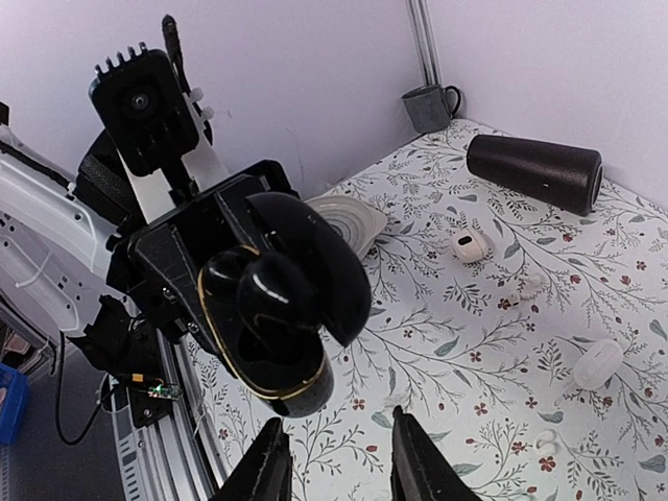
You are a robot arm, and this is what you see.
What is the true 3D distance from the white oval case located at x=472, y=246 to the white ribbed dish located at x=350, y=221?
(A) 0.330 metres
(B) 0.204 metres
(B) 0.204 metres
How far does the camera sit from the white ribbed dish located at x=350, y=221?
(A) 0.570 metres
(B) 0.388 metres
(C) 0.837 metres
(A) 0.570 metres
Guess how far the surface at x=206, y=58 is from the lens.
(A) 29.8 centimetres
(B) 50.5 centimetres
(B) 50.5 centimetres
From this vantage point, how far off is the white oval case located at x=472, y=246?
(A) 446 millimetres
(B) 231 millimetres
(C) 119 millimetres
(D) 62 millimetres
(A) 446 millimetres
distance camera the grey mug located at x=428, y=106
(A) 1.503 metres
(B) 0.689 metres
(B) 0.689 metres
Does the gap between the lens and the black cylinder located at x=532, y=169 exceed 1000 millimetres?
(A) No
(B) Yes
(A) No
